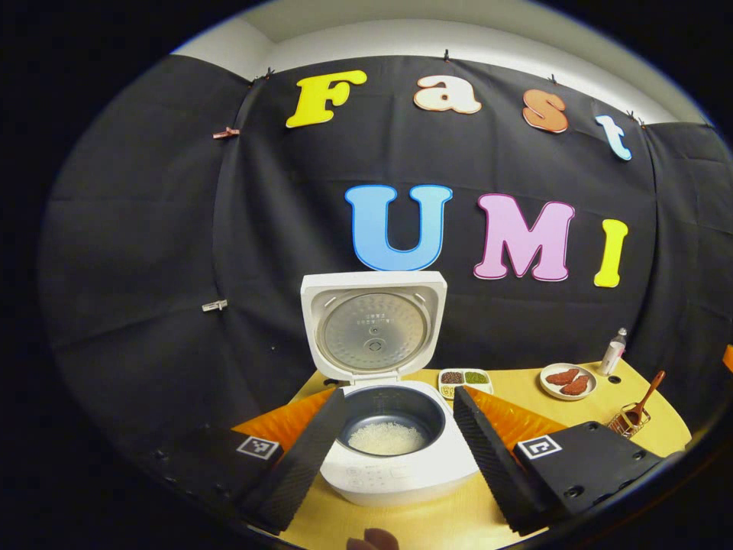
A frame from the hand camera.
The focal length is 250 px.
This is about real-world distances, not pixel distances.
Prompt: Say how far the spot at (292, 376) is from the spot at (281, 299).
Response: Taking depth into account, the spot at (292, 376) and the spot at (281, 299) are 38 centimetres apart.

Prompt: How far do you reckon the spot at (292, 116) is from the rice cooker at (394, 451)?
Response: The rice cooker at (394, 451) lies at a distance from the spot at (292, 116) of about 116 centimetres.

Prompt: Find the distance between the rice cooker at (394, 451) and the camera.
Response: Seen from the camera, the rice cooker at (394, 451) lies at a depth of 36 centimetres.

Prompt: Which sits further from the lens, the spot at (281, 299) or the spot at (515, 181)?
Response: Comparing how far the spot at (515, 181) and the spot at (281, 299) are from the camera, the farther is the spot at (281, 299).

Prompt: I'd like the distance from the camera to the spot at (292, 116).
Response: In this image, the depth of the spot at (292, 116) is roughly 70 centimetres.

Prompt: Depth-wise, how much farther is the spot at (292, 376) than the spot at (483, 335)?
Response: The spot at (292, 376) is farther from the camera than the spot at (483, 335) by 17 centimetres.

